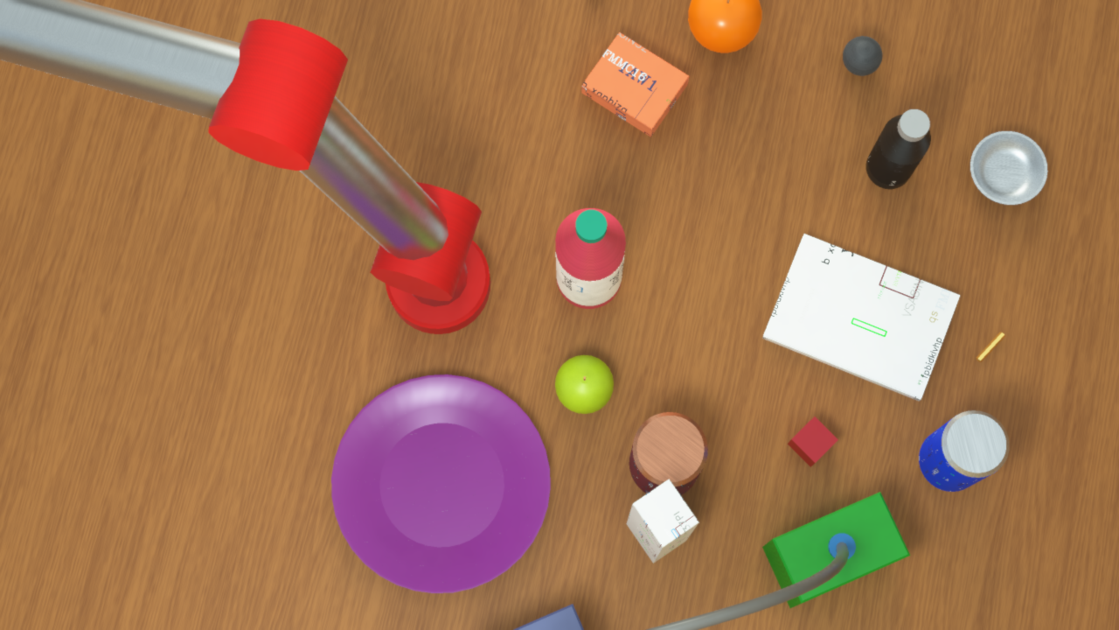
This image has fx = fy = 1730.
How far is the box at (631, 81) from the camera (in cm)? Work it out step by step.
Actual size ≈ 9.3 cm
Opposite edges: (599, 61), (671, 107)
Size in the image = √((671 - 599)² + (107 - 61)²) = 85 px
Depth = focal length × actual size / size in the image = 1730 × 9.3 / 85 = 189.3 cm
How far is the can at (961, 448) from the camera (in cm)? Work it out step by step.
Actual size ≈ 6.4 cm
Opposite edges: (943, 424), (984, 478)
Size in the image = √((984 - 943)² + (478 - 424)²) = 68 px
Depth = focal length × actual size / size in the image = 1730 × 6.4 / 68 = 162.8 cm
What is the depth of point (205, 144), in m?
1.878
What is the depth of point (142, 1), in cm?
191.6
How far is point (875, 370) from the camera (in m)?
1.808
